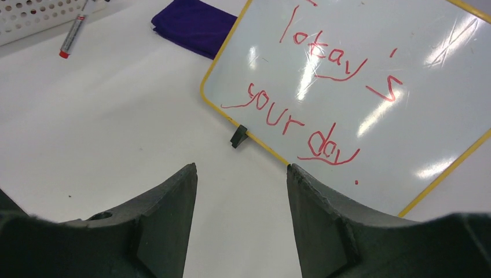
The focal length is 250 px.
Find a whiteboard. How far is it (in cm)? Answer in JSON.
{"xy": [350, 79], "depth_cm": 32.8}
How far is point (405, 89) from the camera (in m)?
0.308
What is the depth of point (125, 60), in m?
0.448
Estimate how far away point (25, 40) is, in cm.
42.0
